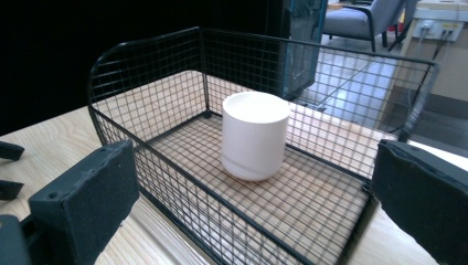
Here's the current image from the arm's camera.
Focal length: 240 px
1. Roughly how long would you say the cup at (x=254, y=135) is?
about 11.6 centimetres
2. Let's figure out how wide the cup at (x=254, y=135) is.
about 7.5 centimetres
